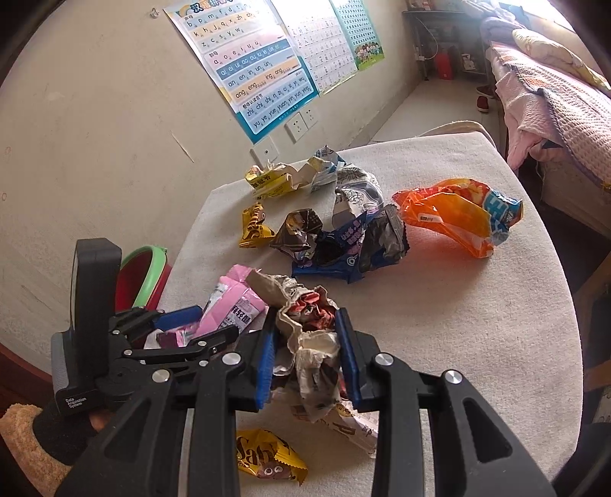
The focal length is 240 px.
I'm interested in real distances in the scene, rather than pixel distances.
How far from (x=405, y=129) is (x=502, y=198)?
1.277 m

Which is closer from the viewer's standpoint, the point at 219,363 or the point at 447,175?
the point at 219,363

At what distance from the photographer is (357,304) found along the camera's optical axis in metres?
0.207

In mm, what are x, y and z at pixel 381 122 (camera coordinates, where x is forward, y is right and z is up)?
(1211, 462, 828)

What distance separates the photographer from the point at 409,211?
15.7 centimetres

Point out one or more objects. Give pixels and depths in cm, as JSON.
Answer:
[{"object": "orange bag", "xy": [454, 214], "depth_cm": 16.2}, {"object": "crumpled brown paper wad", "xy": [309, 328], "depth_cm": 11.3}]

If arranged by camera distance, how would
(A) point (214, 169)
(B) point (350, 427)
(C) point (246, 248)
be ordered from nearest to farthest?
1. (B) point (350, 427)
2. (C) point (246, 248)
3. (A) point (214, 169)

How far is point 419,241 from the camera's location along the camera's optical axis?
0.707ft

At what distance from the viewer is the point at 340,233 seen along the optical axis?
22.2 cm

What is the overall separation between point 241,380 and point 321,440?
138 millimetres

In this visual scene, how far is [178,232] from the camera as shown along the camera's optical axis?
2.023 ft

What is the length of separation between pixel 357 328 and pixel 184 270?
11.46 inches

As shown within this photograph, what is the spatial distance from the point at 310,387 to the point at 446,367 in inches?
4.88

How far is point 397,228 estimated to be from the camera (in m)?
0.179

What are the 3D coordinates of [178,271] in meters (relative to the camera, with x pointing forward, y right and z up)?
(0.353, -0.215, -0.023)

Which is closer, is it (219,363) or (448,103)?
(219,363)

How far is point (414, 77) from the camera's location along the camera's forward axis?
138.8cm

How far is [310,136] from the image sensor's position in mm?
869
